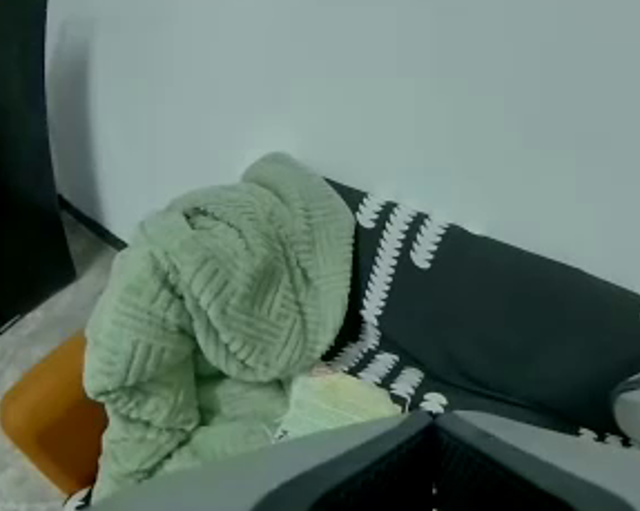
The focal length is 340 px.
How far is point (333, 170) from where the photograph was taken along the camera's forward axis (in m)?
0.73

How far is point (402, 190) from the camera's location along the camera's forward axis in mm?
660

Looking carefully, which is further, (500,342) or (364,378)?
(364,378)

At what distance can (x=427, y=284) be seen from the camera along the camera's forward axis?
62.0cm

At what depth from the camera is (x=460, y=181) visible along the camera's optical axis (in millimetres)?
587

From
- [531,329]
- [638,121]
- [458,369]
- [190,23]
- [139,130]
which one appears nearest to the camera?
[638,121]

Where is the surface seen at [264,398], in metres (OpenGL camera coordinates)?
(-0.098, -0.229, -0.547)

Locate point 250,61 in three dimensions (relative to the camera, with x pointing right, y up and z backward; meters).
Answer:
(-0.181, 0.443, -0.752)

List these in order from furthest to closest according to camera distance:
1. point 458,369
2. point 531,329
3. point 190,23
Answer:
point 190,23 > point 458,369 > point 531,329

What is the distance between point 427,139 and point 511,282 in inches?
12.51

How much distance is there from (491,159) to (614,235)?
10.90 inches

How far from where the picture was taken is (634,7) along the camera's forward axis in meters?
0.31

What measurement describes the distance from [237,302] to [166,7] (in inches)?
35.85

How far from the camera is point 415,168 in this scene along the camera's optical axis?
2.057ft

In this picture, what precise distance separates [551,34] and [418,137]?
0.999 ft

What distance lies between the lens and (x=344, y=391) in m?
0.52

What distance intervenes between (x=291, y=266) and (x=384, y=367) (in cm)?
30.3

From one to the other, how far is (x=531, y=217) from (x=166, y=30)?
1072 mm

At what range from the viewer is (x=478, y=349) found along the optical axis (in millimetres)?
591

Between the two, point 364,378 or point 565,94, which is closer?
point 565,94

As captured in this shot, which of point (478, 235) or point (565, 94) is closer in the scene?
point (565, 94)

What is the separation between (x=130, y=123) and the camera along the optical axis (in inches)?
43.01

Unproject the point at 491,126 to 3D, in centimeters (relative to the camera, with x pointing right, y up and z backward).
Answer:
(29.1, 23.4, -51.7)
